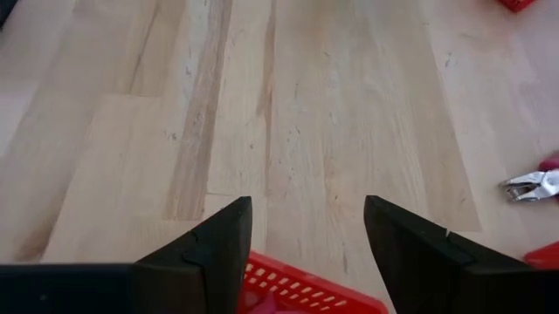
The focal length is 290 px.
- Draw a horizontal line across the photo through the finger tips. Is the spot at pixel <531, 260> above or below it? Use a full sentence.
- The spot at pixel <531, 260> appears below the finger tips in the photo.
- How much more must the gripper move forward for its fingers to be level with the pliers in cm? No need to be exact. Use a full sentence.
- The axial distance from the jaws to the pliers is 13cm.
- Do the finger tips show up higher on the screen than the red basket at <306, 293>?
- Yes.
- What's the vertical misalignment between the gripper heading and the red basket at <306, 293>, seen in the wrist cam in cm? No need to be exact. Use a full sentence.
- The tool-frame vertical offset from the gripper line to the red basket at <306, 293> comes out to 7cm down.
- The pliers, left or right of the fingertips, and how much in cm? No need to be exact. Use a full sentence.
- The sideways correction needed to align the end effector with the pliers is 22cm right.
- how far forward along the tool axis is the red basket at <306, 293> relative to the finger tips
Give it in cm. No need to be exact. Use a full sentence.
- Moving straight along its axis, the tool tip reaches the level of the red basket at <306, 293> after 3cm.
